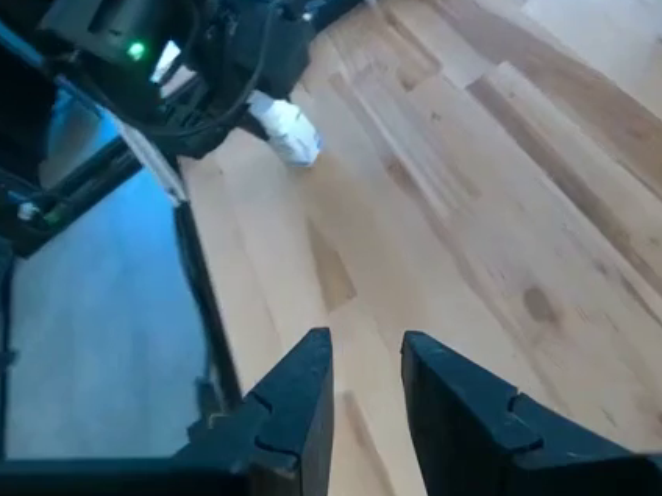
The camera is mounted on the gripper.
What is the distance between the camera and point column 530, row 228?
39.5 cm

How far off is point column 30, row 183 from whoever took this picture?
260.2 cm

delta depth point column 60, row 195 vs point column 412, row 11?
16.4 cm

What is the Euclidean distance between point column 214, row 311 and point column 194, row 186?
18.5 cm

